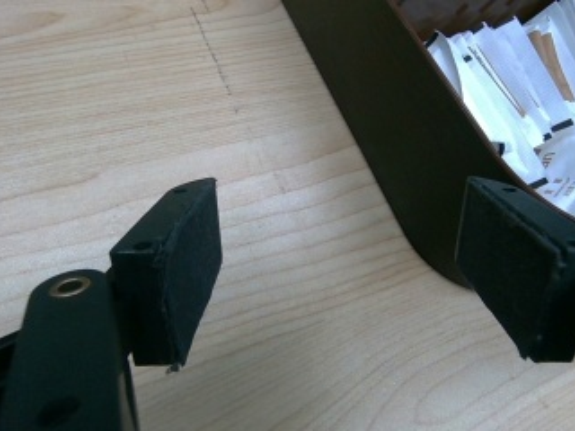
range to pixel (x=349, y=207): 0.171 m
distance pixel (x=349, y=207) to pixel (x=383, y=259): 0.027 m
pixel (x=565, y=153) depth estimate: 0.151 m
